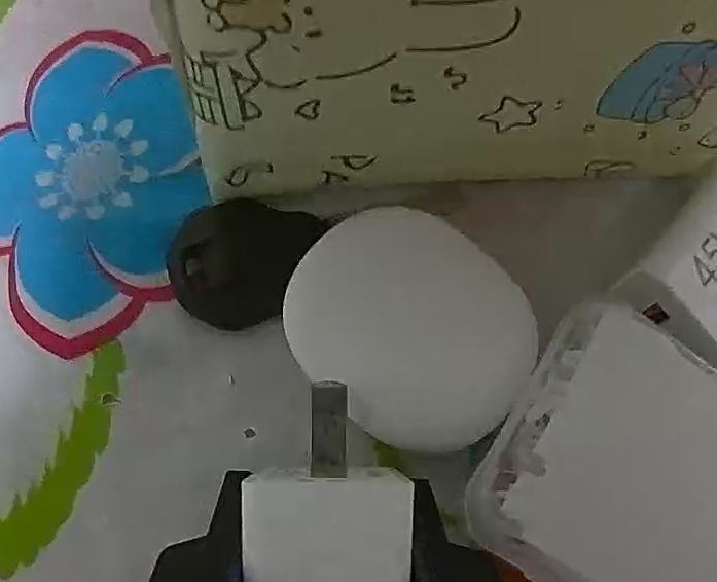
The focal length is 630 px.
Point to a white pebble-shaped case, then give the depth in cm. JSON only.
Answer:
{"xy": [405, 320], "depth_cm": 12.9}

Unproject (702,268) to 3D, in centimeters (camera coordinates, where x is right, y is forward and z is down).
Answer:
(7.9, 13.0, -0.6)

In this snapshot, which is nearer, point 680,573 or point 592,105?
point 680,573

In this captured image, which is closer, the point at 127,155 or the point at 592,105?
the point at 592,105

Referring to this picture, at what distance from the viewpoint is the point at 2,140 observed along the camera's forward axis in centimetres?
15.4

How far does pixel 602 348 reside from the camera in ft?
0.388

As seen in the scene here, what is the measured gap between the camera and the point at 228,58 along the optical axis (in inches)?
3.92

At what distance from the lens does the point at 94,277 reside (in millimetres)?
143

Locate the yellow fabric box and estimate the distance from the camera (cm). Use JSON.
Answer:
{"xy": [520, 22], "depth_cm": 9.7}

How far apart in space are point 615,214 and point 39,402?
154 mm

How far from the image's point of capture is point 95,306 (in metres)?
0.141

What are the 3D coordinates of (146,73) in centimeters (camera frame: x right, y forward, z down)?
(-5.9, 16.4, -6.2)

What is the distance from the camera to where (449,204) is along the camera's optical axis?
157 mm

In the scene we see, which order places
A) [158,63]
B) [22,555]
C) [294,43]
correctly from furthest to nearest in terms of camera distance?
1. [158,63]
2. [22,555]
3. [294,43]

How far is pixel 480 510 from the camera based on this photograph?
0.108m

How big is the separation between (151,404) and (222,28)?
83 mm

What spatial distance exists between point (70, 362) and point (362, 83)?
0.090m

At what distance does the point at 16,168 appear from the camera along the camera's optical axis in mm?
151

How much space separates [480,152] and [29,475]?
0.415 feet
